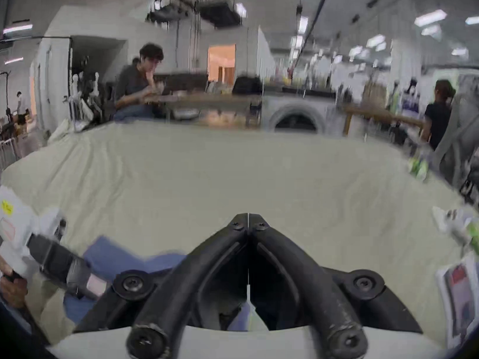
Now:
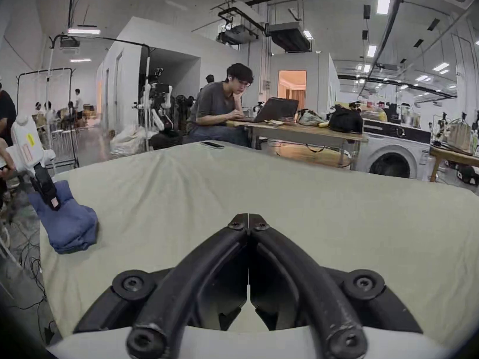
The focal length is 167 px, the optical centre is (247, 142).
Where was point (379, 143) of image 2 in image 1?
[280, 104]
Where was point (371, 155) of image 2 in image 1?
[274, 115]
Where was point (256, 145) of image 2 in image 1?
[170, 118]
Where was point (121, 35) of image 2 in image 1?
[51, 27]
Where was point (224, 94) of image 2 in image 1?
[139, 73]
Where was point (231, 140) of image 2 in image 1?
[144, 115]
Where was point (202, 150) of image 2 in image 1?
[115, 126]
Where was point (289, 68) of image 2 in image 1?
[218, 44]
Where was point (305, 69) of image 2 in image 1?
[234, 45]
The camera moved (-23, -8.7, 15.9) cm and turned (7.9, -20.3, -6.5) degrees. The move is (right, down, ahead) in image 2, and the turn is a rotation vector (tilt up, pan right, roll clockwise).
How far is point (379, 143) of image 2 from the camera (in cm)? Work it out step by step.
In image 1: (280, 104)
Lens distortion: too large to triangulate
Depth ≈ 93.3 cm
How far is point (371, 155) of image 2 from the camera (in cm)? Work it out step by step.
In image 1: (274, 115)
Lens distortion: too large to triangulate
Depth ≈ 98.0 cm
